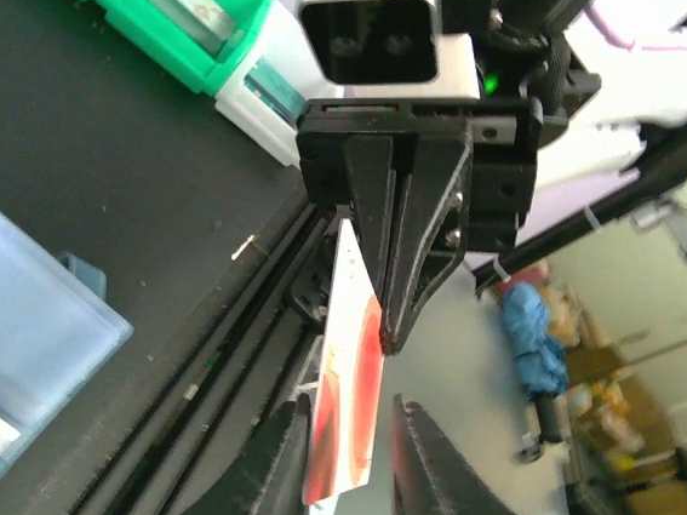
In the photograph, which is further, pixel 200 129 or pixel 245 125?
pixel 245 125

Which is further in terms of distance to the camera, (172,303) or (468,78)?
(172,303)

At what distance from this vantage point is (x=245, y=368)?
0.351m

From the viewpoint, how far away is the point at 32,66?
34.6cm

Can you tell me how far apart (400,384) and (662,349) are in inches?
126.89

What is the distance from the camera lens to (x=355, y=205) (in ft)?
0.566

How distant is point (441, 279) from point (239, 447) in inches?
7.77

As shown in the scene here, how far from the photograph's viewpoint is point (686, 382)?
2.981 meters

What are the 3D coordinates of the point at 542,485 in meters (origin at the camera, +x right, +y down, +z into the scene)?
(0.260, 0.298, 0.612)

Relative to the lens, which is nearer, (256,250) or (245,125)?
(256,250)

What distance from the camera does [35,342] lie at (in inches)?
9.40

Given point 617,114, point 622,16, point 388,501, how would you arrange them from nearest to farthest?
1. point 617,114
2. point 388,501
3. point 622,16

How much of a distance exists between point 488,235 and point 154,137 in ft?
1.012

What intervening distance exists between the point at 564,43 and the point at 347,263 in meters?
0.224

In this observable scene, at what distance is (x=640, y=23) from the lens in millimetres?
591

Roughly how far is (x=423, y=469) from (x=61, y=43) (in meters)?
0.441

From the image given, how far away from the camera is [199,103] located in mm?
475

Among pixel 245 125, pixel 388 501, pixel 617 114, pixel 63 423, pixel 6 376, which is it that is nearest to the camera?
pixel 6 376

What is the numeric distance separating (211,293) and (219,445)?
11.3 cm

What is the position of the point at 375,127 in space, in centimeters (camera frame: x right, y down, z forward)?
(1.2, -5.1, 18.6)

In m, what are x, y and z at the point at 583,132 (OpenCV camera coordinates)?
(0.219, -0.114, 0.430)

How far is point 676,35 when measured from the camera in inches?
15.13

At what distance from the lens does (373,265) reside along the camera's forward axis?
161 millimetres
